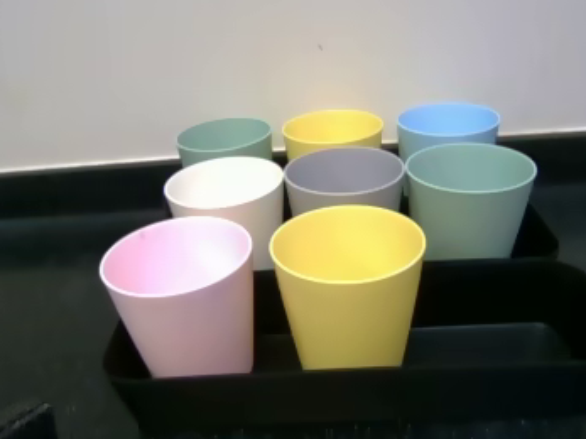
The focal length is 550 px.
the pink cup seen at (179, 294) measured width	6.7 centimetres
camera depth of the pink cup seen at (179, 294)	24.2 centimetres
